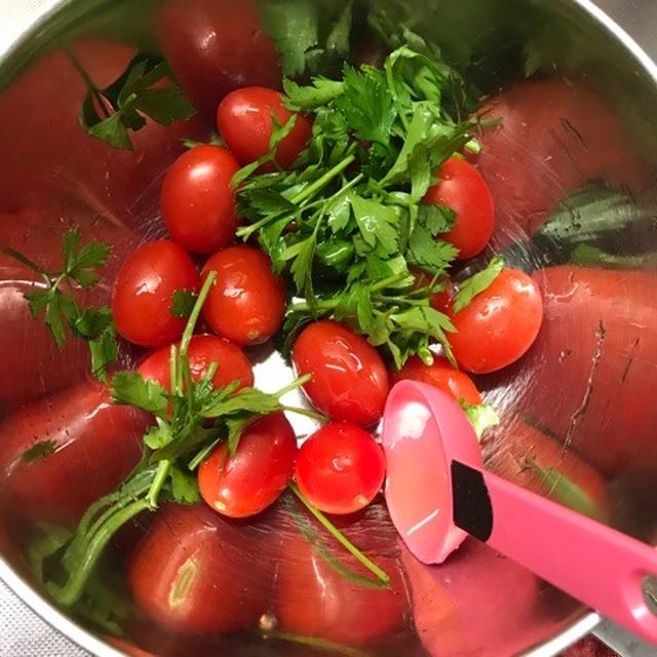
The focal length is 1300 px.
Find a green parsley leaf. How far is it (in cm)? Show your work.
Position in the image: (132, 102)
Opposite edges: (79, 116), (180, 87)
Apparent size = sqrt((180 - 79)^2 + (116 - 87)^2) = 105 px
True size ≈ 2.7 cm
Distance = focal length * true size / apparent size = 1300 * 2.7 / 105 = 33.4 cm
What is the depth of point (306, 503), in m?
0.339
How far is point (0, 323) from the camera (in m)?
0.320
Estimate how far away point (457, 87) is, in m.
0.355
